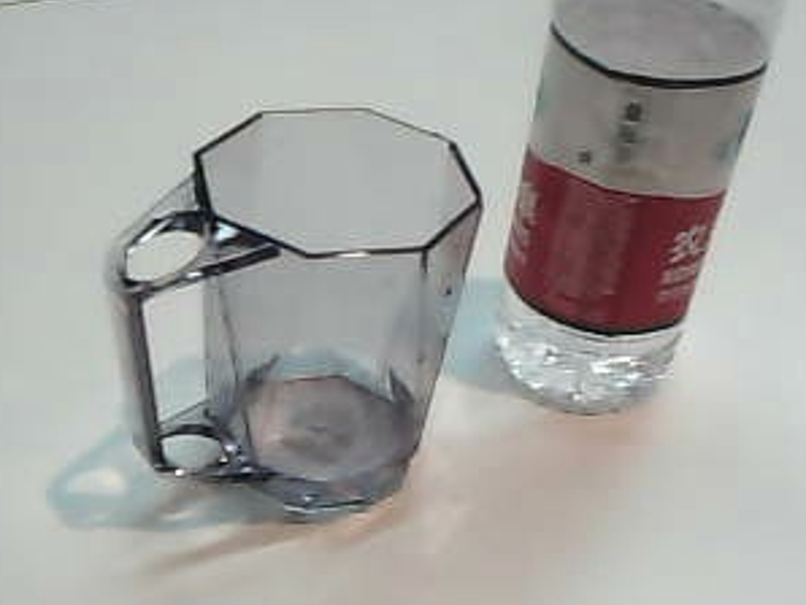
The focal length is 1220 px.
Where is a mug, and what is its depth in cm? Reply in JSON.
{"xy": [334, 220], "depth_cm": 36.8}
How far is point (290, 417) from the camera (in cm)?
35.9
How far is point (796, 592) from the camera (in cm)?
37.8
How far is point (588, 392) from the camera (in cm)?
43.9
